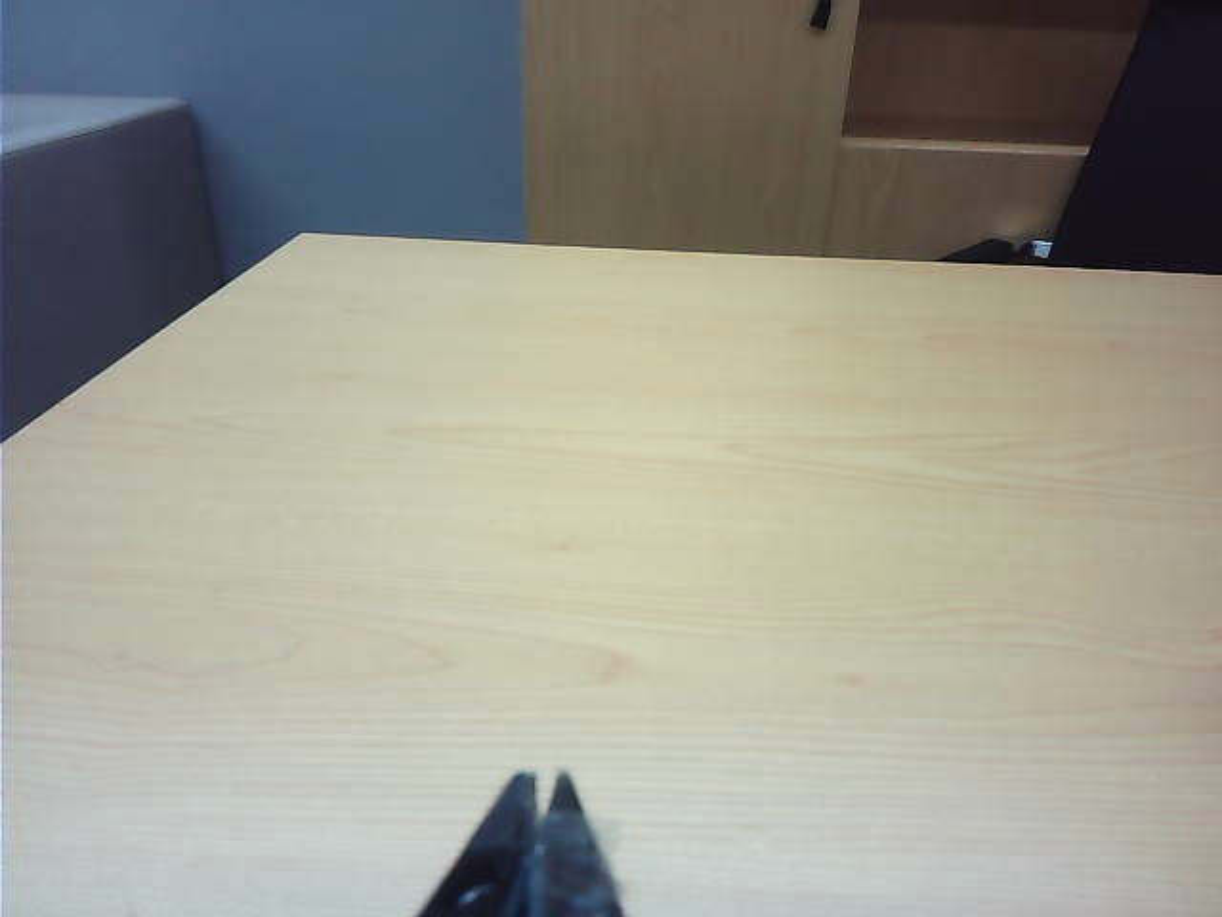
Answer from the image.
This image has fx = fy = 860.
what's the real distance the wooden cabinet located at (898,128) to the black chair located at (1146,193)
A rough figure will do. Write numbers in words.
Fifty centimetres.
